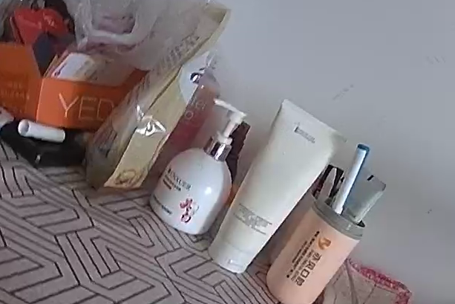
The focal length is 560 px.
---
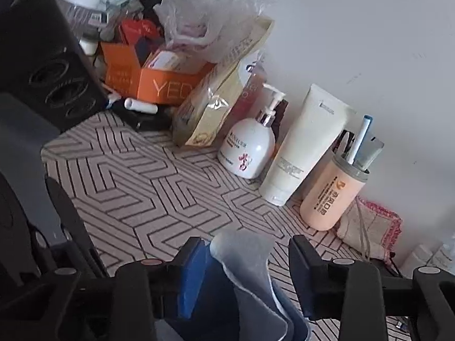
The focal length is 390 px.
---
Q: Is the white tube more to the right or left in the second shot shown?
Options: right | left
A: right
